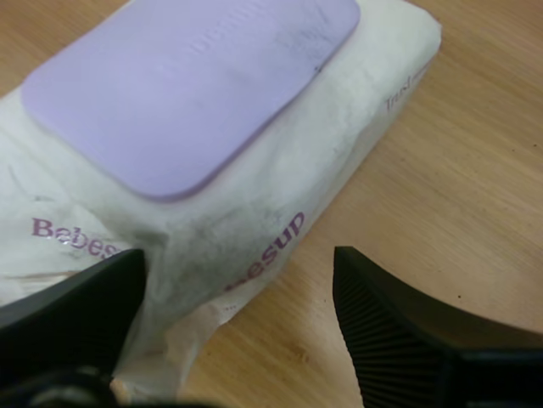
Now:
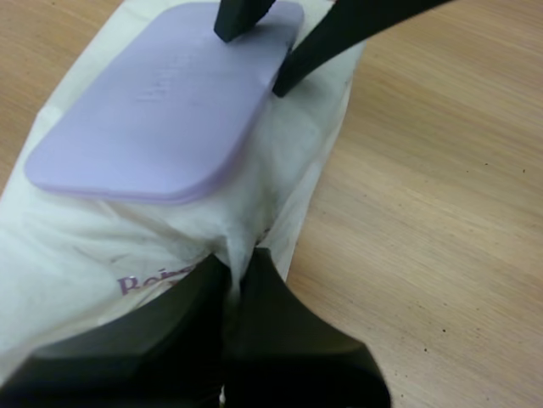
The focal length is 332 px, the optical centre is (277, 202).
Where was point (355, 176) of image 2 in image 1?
[396, 140]
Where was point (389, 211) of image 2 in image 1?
[425, 178]
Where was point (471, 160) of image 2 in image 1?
[520, 139]
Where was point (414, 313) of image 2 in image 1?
[433, 276]
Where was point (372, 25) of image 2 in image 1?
moved
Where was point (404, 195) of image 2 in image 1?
[443, 166]
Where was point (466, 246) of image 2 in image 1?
[497, 222]
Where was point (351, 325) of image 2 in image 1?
hidden
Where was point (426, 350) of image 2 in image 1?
hidden
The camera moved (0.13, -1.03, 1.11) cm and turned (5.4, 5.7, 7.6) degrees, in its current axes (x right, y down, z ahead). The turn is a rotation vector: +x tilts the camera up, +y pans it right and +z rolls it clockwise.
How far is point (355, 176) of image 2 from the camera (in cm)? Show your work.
Same point in image 1: (396, 140)
Lens distortion: small
With the camera's turn undone = (396, 140) rotated by (-5.4, -5.7, -7.6) degrees = (352, 161)
Disparity in y = 161 - 176 = -15 px
Pixels from centre = 161 - 202 = -41 px
Depth = (focal length * move down - pixels from centre * move ahead) / disparity = (332 * (-1.03) - (-41) * 1.11) / (-15) = (-341.96 - (-45.51)) / (-15) = -296.45 / (-15) = 19.8 cm
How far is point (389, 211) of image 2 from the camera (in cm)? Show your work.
Same point in image 1: (425, 178)
Lens distortion: small
With the camera's turn undone = (425, 178) rotated by (-5.4, -5.7, -7.6) degrees = (384, 193)
Disparity in y = 193 - 211 = -18 px
Pixels from centre = 193 - 202 = -9 px
Depth = (focal length * move down - pixels from centre * move ahead) / disparity = (332 * (-1.03) - (-9) * 1.11) / (-18) = (-341.96 - (-9.99)) / (-18) = -331.97 / (-18) = 18.4 cm
